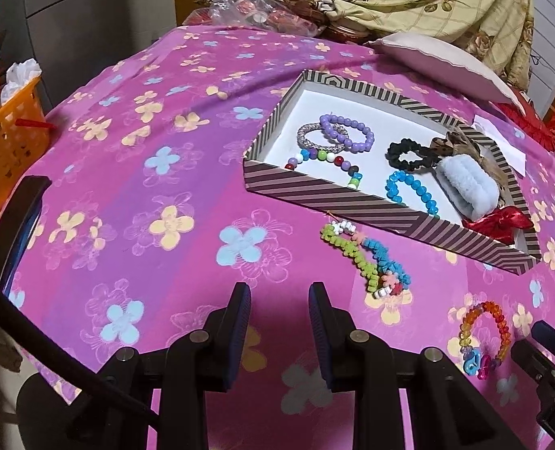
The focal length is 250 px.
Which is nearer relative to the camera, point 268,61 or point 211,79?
point 211,79

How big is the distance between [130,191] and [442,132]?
16.76 inches

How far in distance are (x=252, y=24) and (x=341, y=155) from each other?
0.737m

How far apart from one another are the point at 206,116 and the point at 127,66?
1.215 feet

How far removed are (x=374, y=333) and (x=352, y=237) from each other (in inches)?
3.06

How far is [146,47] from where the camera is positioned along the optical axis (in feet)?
3.681

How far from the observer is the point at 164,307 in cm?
15.7

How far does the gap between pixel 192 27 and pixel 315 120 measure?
64.0 cm

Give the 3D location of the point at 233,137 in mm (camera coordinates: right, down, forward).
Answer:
(-49, -98, 263)

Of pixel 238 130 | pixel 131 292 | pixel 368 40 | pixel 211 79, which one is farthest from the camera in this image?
pixel 368 40

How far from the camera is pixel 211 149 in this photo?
250 mm

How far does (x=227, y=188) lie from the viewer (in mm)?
220

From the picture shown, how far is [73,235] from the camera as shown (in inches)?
7.14

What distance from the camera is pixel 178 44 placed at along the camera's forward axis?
469 millimetres

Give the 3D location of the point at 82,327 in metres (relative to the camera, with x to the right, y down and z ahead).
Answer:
(-0.153, 0.080, 0.138)

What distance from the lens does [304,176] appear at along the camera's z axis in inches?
7.18

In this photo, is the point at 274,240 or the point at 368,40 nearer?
the point at 274,240

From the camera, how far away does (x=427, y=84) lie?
45.5 centimetres

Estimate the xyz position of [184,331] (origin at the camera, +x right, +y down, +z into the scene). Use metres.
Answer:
(-0.063, 0.072, 0.149)

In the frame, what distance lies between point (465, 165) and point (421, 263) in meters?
0.132

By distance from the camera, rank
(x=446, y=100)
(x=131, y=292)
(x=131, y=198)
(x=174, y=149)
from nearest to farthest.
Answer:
(x=131, y=292) < (x=131, y=198) < (x=174, y=149) < (x=446, y=100)

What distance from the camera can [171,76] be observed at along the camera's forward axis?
14.75 inches

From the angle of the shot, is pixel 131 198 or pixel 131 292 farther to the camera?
pixel 131 198
